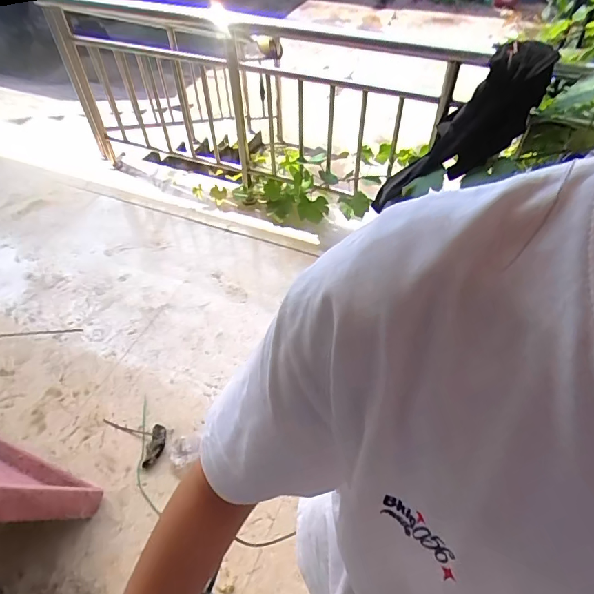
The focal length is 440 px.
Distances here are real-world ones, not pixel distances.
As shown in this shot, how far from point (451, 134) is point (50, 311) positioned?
1724mm

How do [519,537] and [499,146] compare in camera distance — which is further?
[499,146]

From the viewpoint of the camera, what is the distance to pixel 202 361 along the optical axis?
170.6 cm

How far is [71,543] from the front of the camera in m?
1.30

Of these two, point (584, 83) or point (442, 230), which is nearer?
point (442, 230)

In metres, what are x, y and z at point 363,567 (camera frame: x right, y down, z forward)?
(0.045, 0.184, 0.299)

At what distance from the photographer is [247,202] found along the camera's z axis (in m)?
2.29

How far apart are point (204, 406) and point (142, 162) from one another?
159.4 cm

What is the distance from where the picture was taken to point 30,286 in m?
1.93

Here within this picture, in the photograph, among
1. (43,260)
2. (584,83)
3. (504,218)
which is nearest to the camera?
(504,218)

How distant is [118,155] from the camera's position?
8.245 feet

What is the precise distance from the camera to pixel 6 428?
4.967ft

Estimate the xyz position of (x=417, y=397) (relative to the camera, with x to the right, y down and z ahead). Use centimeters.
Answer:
(5.9, 4.9, 21.5)

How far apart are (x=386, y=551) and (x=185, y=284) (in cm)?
180.6

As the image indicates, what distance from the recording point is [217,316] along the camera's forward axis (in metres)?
1.83

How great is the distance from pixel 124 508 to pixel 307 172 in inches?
56.95

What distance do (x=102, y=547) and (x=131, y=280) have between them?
1.05 m

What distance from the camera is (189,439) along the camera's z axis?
4.909ft

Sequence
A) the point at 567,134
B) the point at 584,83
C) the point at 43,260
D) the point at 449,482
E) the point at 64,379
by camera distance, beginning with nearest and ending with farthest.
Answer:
the point at 449,482 < the point at 584,83 < the point at 567,134 < the point at 64,379 < the point at 43,260

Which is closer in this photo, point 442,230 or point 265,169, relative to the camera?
point 442,230

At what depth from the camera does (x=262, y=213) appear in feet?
7.42

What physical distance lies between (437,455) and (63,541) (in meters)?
1.46

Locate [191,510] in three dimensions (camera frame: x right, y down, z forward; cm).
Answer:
(-8.8, 17.9, 36.8)
